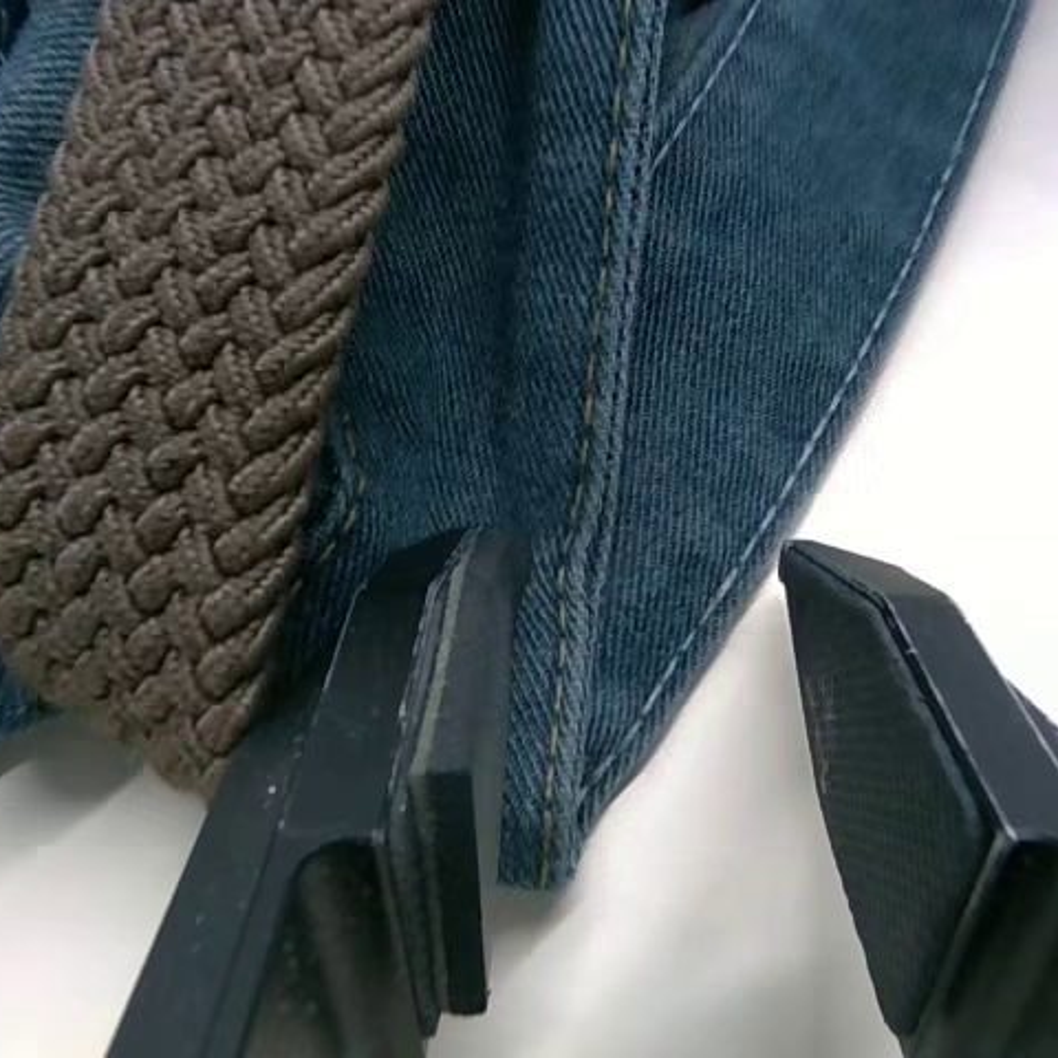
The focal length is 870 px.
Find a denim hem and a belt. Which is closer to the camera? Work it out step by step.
Denim hem: at (737, 285), depth: about 11.0 cm
Belt: at (159, 331), depth: about 7.0 cm
Depths: 7.0 < 11.0
Closer to the camera: belt
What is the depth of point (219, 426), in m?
0.07
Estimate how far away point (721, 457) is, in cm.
11.0
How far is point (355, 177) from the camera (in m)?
0.07
